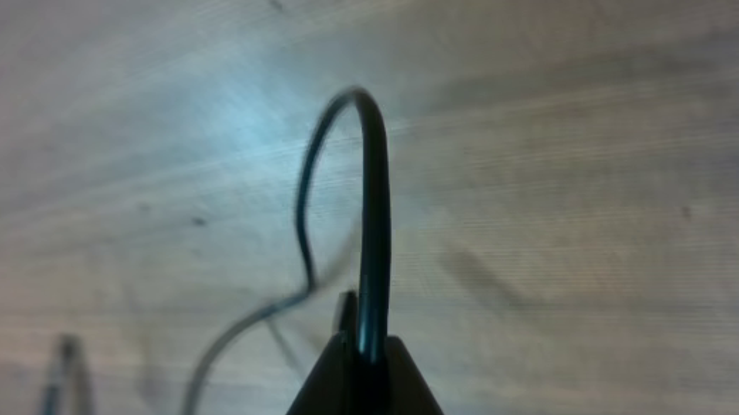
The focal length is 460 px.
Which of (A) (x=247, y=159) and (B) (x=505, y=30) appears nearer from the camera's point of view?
(B) (x=505, y=30)

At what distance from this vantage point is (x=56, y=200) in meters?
0.359

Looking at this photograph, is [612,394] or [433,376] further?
[433,376]

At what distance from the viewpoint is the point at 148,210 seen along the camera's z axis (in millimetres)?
318

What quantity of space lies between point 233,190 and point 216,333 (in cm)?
10.2

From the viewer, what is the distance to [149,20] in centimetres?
28.6

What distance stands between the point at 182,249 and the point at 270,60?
0.471 ft

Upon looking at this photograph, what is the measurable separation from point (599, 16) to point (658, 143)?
0.192ft

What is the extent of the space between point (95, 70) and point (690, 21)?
347 mm

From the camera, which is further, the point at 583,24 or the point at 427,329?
the point at 427,329

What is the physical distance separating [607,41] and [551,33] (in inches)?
0.90

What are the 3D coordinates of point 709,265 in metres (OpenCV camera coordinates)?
(0.140, 0.024, 0.189)

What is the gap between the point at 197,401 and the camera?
33.3 cm

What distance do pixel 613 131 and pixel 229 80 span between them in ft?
0.678

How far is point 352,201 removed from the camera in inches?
9.90

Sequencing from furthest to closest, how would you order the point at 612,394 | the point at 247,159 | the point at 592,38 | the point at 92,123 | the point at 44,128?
the point at 44,128, the point at 92,123, the point at 247,159, the point at 612,394, the point at 592,38

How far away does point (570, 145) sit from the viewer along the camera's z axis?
0.662 ft

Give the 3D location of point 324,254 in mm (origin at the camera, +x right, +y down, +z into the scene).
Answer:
(-26, 27, 265)

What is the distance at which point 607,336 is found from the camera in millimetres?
211

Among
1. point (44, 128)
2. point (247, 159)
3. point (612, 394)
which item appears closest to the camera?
point (612, 394)

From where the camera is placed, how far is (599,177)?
200mm

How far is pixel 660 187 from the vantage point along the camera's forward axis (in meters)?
0.191

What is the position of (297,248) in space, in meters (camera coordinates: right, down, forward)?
(-0.043, 0.024, 0.272)
